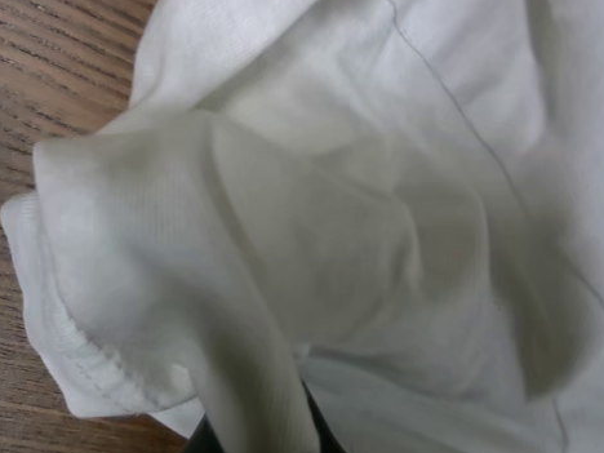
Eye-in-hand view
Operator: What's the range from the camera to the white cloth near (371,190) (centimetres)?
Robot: 10 centimetres
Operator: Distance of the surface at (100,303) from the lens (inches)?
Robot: 3 inches
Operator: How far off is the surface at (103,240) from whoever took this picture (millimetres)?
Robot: 80 millimetres
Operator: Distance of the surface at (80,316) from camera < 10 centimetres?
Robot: Yes
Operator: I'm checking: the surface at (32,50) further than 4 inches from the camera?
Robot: No
